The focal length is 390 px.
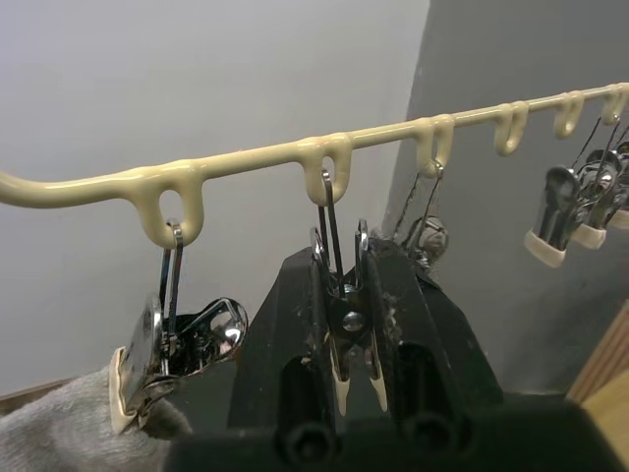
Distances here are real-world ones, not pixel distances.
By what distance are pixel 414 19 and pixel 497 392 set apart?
3.038 ft

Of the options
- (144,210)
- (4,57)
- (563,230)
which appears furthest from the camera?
(4,57)

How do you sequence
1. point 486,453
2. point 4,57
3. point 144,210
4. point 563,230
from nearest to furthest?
point 486,453, point 144,210, point 563,230, point 4,57

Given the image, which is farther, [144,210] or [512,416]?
[144,210]

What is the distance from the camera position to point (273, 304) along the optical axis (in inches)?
3.11

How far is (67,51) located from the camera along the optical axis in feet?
2.02

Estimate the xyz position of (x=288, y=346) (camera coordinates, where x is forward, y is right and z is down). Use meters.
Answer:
(0.069, -0.006, 0.020)

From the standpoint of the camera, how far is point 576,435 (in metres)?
0.05

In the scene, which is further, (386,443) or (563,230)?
(563,230)

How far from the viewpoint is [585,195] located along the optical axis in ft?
0.57

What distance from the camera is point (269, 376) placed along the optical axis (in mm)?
65

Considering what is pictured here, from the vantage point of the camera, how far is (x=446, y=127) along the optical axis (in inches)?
4.64

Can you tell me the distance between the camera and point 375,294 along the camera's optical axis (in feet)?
0.26

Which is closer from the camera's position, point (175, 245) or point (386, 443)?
point (386, 443)

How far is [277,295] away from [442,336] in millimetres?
33

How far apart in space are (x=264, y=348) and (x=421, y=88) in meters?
0.92

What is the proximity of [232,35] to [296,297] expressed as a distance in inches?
29.49

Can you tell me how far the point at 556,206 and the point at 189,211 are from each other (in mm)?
161

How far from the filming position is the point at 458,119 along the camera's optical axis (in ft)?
0.42

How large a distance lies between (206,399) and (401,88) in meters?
0.92

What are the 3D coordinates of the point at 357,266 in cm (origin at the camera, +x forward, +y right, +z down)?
(9.7, 0.8, 0.9)

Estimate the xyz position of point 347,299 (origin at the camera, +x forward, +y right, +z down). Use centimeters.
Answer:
(9.6, 0.6, 1.6)

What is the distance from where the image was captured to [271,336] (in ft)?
0.23
